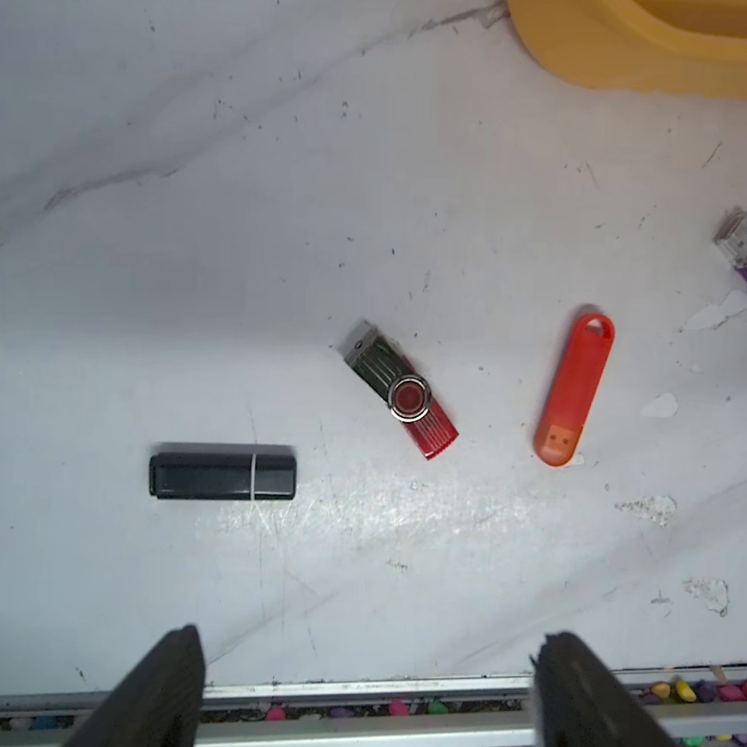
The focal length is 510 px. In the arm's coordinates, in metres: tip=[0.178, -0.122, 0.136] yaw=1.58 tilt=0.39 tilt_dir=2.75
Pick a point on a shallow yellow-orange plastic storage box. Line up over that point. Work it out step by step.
Shallow yellow-orange plastic storage box: pixel (716, 13)
Spot straight below the gripper: (337, 467)
Gap right in the image ≈ 0.157 m
Gap up in the image ≈ 0.176 m
Image right, in the arm's axes = (cos(yaw), sin(yaw)) = (cos(1.58), sin(1.58)) = (-0.009, 1.000)
Image up, in the arm's axes = (-sin(yaw), cos(yaw)) = (-1.000, -0.009)
Move = gap right * image right + gap up * image up = 0.157 * (-0.009, 1.000) + 0.176 * (-1.000, -0.009) = (-0.177, 0.155) m
Goal = tip + move = (0.178, -0.122) + (-0.177, 0.155) = (0.001, 0.033) m
Distance to move = sqrt((-0.177)^2 + 0.155^2) = 0.235 m
Lined up before the move (within 0.02 m)? 0.235 >= 0.02, so no
